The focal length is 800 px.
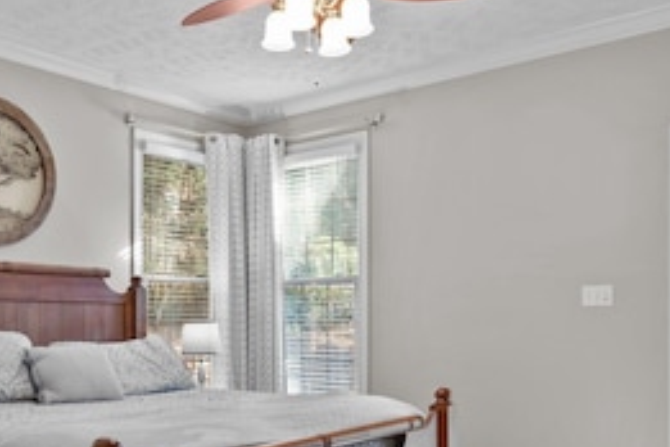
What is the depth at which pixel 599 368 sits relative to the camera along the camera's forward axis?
4398mm

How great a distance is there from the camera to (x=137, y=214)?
199 inches

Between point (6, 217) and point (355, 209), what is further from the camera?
point (355, 209)

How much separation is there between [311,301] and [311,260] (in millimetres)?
285

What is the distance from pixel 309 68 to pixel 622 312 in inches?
88.7

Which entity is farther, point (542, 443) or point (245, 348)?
point (245, 348)

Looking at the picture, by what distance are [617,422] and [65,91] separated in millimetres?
3585

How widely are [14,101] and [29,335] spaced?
4.29 feet

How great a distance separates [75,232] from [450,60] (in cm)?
242

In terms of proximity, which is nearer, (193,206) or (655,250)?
(655,250)

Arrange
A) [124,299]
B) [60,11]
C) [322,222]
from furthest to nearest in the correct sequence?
1. [322,222]
2. [124,299]
3. [60,11]

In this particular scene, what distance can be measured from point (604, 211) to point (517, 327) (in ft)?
2.55

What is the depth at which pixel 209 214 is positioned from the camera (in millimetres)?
5519

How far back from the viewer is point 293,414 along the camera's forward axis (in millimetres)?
2948

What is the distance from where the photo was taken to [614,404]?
14.2 feet

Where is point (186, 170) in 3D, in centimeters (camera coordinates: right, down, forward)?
(-103, -35, 551)

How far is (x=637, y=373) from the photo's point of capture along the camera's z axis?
14.0 ft

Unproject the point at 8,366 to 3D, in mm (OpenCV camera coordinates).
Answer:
(-1476, 641, 3446)

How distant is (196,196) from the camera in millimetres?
5542

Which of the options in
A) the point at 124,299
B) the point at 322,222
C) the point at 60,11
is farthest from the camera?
the point at 322,222

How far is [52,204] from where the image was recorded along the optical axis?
4536 mm

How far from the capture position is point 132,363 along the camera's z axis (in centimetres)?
393

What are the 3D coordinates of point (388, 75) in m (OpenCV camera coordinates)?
(0.31, -0.88, 5.20)
